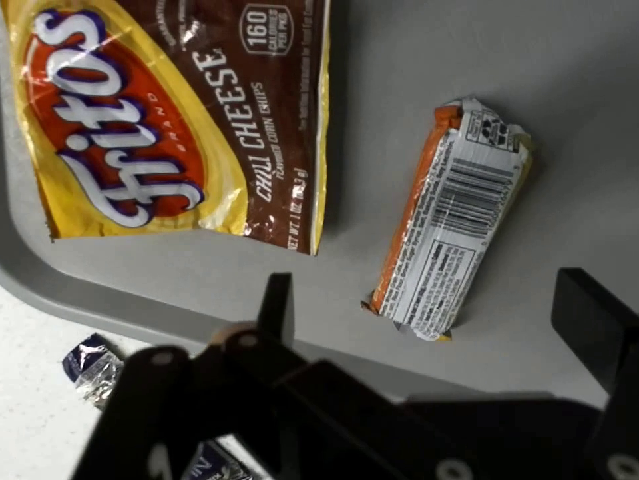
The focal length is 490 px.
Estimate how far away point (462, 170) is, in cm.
19.8
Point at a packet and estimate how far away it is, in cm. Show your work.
Location: (172, 87)
Edge pixels: (21, 127), (326, 127)
Size in the image = 326 - 21 = 305 px
Real size ≈ 12.0 cm
Distance from the camera = focal length × real size / size in the image = 490 × 12.0 / 305 = 19.3 cm
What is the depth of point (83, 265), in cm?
27.7
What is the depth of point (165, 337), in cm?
27.9
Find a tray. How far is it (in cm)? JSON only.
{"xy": [619, 77], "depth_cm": 20.0}
